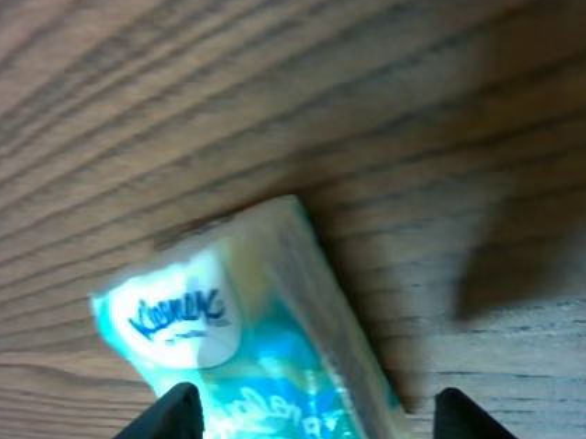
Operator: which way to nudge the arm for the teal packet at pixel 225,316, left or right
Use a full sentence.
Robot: To bring the tool in line with the teal packet at pixel 225,316, nudge it left.
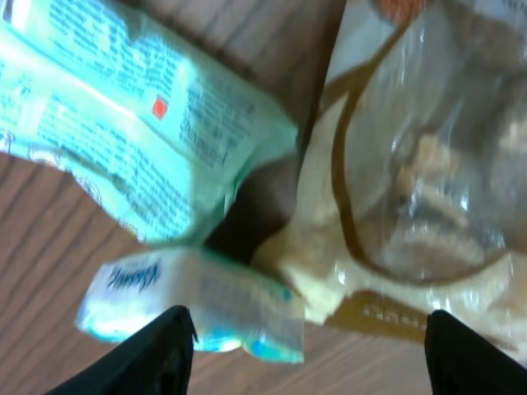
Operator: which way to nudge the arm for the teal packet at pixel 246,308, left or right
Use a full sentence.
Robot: To bring the tool in line with the teal packet at pixel 246,308, nudge it left.
